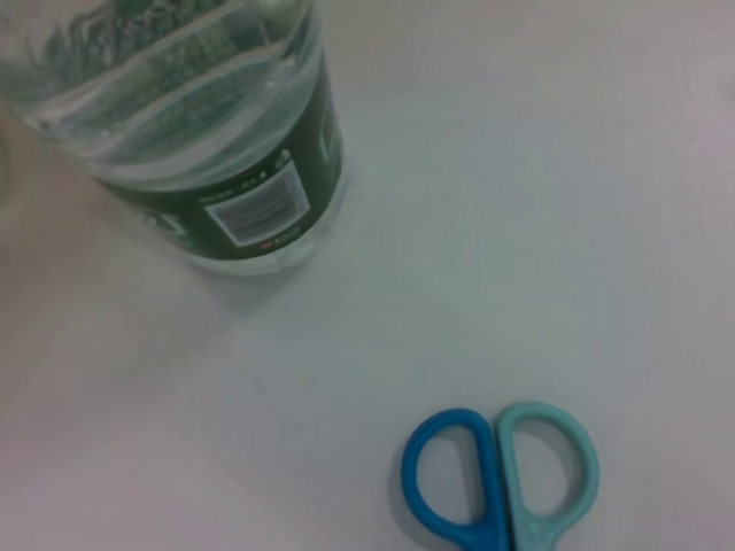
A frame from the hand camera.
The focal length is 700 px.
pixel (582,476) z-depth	7.7 in
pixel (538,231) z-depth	8.4 in
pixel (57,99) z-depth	4.5 in
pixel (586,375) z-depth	8.0 in
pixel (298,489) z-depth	7.9 in
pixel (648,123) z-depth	8.6 in
